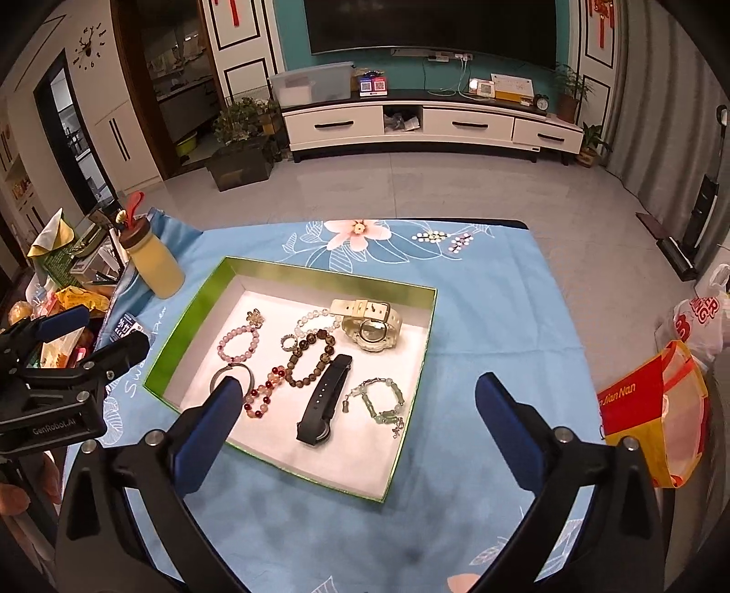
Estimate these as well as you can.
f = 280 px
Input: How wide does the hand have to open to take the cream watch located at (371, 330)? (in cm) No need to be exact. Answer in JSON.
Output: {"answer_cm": 6}
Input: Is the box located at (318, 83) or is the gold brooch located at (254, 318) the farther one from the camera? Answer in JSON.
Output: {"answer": "box"}
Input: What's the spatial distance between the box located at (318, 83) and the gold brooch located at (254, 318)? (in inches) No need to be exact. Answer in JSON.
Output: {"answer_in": 61}
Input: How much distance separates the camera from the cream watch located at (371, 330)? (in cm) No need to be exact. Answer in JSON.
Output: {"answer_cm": 31}
